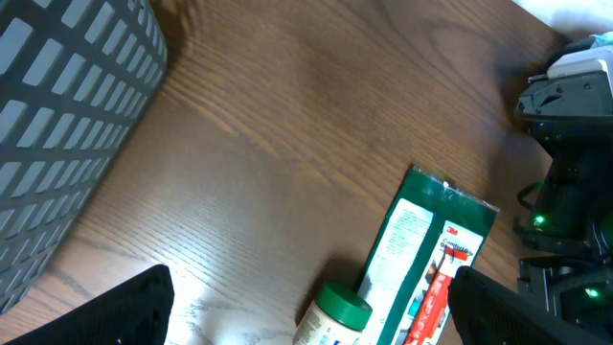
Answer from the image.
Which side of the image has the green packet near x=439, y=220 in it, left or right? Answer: right
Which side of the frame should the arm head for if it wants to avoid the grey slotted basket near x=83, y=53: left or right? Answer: right
